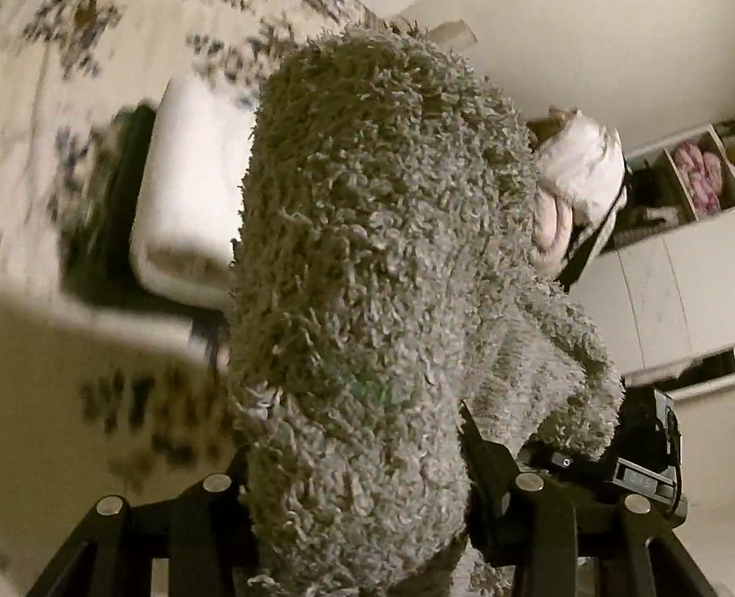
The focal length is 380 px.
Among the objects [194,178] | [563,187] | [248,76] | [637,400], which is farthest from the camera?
[563,187]

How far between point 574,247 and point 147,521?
6.139ft

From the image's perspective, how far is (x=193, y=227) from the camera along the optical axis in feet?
0.86

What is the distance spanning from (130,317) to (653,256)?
2.66 metres

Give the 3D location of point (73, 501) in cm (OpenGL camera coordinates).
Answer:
(-27.1, -18.2, -22.5)

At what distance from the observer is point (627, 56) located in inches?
50.59

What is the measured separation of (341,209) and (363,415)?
4.1 cm

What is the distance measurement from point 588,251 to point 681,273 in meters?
0.95

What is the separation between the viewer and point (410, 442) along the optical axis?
0.07 meters

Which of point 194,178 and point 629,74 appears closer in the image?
point 194,178

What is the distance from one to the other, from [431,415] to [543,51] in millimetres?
1947

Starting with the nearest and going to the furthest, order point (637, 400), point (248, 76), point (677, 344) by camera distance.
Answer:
point (637, 400) < point (248, 76) < point (677, 344)

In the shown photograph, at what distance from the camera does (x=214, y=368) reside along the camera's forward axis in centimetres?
39.3

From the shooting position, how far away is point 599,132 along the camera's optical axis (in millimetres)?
1372

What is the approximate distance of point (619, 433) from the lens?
0.22 m

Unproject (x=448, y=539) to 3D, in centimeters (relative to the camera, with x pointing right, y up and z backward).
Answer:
(1.9, -5.6, -7.4)

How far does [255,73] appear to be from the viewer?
59.4 centimetres

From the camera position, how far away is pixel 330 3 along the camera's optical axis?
950mm

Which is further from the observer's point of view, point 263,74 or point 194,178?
point 263,74

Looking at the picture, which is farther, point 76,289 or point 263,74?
point 263,74

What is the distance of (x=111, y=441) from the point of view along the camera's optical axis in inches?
10.93

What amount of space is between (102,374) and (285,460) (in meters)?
0.33

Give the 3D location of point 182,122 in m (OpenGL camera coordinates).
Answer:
(-0.173, 0.167, -0.295)
